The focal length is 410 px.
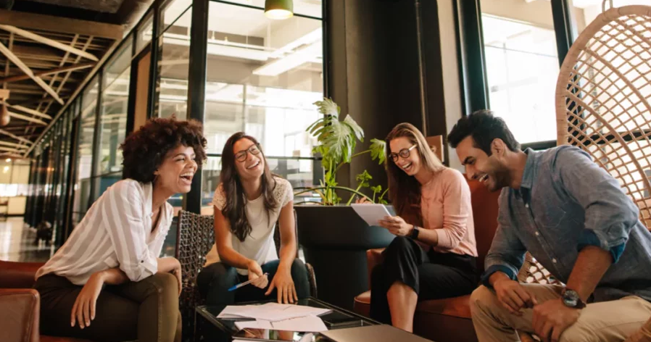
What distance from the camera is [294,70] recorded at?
3864 mm

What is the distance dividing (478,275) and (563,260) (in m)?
0.62

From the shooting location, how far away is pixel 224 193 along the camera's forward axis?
6.93 ft

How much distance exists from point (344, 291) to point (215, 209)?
990mm

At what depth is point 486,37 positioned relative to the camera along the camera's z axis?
328 cm

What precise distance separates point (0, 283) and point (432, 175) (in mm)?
1954

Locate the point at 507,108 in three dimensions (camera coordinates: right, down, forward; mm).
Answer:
(1352, -467, 3112)

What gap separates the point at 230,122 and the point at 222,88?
30 cm

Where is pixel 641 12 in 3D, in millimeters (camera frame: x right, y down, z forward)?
(1056, -529, 1412)

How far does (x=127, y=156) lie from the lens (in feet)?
5.32

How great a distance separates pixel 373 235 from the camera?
8.33ft

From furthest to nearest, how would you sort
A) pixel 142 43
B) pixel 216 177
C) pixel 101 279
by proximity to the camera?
pixel 142 43 > pixel 216 177 > pixel 101 279

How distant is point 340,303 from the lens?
257 cm

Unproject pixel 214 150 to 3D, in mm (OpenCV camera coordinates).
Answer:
(-942, -174, 3440)

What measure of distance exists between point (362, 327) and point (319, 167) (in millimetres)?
2622

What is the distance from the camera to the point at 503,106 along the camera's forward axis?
3.14m

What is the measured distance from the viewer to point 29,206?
16.5 m

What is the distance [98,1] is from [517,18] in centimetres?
322

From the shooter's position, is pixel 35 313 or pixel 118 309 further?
pixel 118 309

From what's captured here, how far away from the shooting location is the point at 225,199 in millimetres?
2098

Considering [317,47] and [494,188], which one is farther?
[317,47]

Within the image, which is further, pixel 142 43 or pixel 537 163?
pixel 142 43

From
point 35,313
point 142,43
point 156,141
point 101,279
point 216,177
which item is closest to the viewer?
point 35,313
